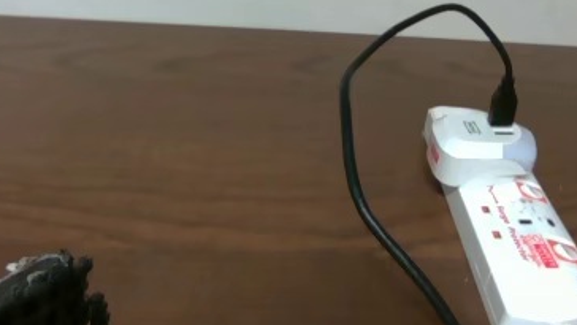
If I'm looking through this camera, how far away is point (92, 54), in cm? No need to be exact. 54 centimetres.
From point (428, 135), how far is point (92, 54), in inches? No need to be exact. 14 inches.
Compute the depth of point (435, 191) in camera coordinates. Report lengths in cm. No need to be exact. 37 centimetres.
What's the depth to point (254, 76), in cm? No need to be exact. 51 centimetres.
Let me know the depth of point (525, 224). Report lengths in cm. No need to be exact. 31 centimetres.
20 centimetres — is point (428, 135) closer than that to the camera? Nope.
